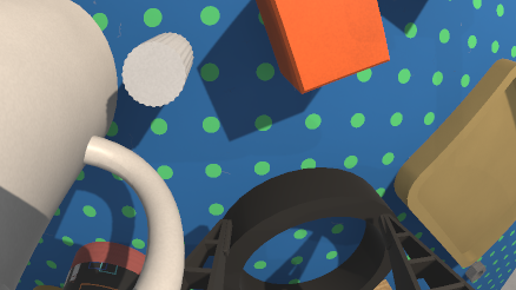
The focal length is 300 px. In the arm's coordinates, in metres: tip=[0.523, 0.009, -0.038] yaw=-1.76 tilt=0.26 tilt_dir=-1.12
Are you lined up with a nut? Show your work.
Nut: at (475, 270)
Going straight down, the gripper lands at: (293, 192)
Offset right in the picture ≈ 0.181 m
Offset up in the picture ≈ -0.132 m
Picture right, in the arm's axes = (cos(yaw), sin(yaw)) = (cos(-1.76), sin(-1.76)) = (-0.188, -0.982)
Picture up, in the arm's axes = (-sin(yaw), cos(yaw)) = (0.982, -0.188)
Move = offset right × picture right + offset up × picture up = 0.181 × (-0.188, -0.982) + (-0.132) × (0.982, -0.188) = (-0.164, -0.153) m
Target = tip + move = (0.523, 0.009) + (-0.164, -0.153) = (0.359, -0.144) m
Length of the move = √((-0.164)² + (-0.153)²) = 0.224 m
Lined up (within 0.02 m)? 0.224 ≥ 0.02, so no
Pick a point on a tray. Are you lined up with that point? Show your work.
Tray: at (478, 165)
Going straight down, the gripper lands at: (293, 192)
Offset right in the picture ≈ 0.125 m
Offset up in the picture ≈ -0.006 m (measured parallel to the ground, though from here the point appears above the landing spot)
Picture right, in the arm's axes = (cos(yaw), sin(yaw)) = (cos(-1.76), sin(-1.76)) = (-0.188, -0.982)
Picture up, in the arm's axes = (-sin(yaw), cos(yaw)) = (0.982, -0.188)
Move = offset right × picture right + offset up × picture up = 0.125 × (-0.188, -0.982) + (-0.006) × (0.982, -0.188) = (-0.029, -0.122) m
Target = tip + move = (0.523, 0.009) + (-0.029, -0.122) = (0.494, -0.113) m
Length of the move = √((-0.029)² + (-0.122)²) = 0.125 m
Lined up (within 0.02 m)? 0.125 ≥ 0.02, so no
